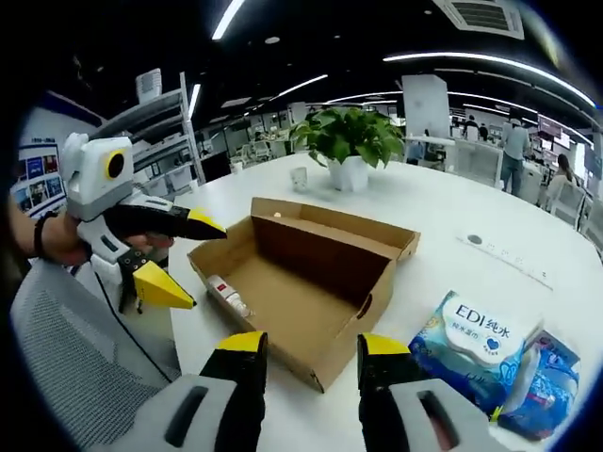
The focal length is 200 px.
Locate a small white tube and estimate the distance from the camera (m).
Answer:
(227, 292), 0.289 m

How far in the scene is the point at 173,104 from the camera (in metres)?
1.540

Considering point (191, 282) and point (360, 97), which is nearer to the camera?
point (191, 282)

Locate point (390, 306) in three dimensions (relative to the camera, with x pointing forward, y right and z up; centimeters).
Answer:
(26.3, 11.4, -9.3)

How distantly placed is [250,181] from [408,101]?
196.68 inches

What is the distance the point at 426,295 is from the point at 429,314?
0.120 ft

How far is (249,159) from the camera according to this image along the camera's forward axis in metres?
4.798

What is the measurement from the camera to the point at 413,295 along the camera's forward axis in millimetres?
272

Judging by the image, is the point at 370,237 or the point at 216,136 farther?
the point at 216,136

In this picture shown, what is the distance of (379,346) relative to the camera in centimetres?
8.6

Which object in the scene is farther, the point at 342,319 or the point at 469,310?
the point at 342,319

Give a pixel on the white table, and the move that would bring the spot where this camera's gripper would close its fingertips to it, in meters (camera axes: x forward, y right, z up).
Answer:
(443,212), offset (0.346, 0.361, 0.141)

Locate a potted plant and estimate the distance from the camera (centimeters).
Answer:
(350, 146), 54.7 centimeters

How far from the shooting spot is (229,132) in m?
5.023

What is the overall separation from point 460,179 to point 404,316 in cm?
84.3

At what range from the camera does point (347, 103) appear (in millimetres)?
4838

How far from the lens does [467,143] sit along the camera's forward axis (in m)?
1.109

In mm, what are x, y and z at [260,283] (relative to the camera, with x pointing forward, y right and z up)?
(341, -92, -74)

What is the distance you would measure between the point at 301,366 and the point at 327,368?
0.085ft

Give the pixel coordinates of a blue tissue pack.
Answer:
(471, 344)

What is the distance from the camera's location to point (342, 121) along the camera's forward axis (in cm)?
51.1
